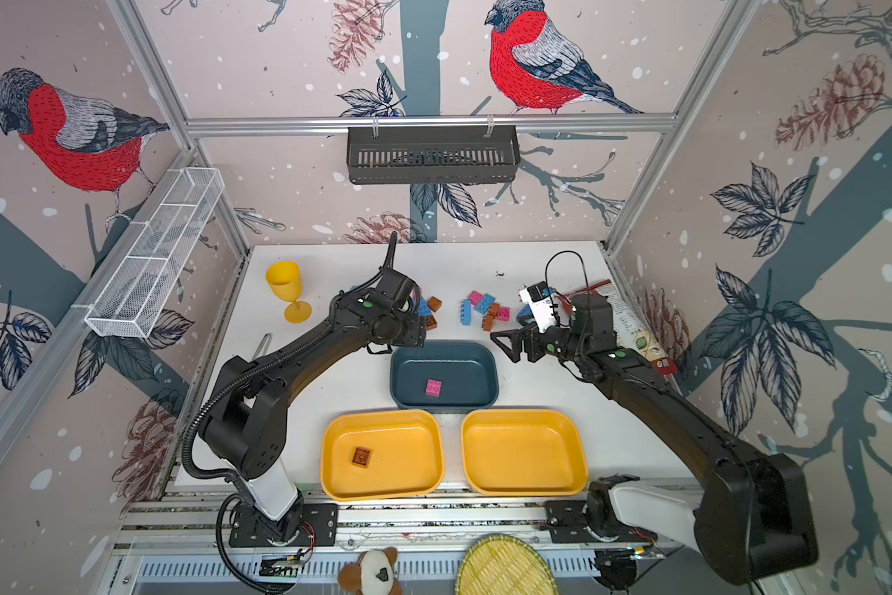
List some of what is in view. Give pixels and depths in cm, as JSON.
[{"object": "brown lego brick upside down", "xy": [360, 456], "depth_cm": 81.2}, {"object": "blue upright lego brick", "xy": [466, 311], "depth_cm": 106.2}, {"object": "blue lego brick right group", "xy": [486, 300], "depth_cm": 110.6}]
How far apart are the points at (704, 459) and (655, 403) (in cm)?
9.1
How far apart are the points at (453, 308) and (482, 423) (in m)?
0.331
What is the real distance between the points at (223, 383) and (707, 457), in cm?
57.7
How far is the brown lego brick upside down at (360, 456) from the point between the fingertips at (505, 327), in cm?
41.2
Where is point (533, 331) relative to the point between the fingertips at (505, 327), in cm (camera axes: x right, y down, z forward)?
2.6, -0.5, -10.5
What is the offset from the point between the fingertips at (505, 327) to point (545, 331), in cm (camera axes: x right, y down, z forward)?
5.3, -0.4, -9.5
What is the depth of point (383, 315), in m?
0.644
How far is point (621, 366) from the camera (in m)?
0.597
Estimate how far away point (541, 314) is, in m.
0.743
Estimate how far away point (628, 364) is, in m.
0.599
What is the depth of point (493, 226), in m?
1.242
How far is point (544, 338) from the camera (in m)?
0.741
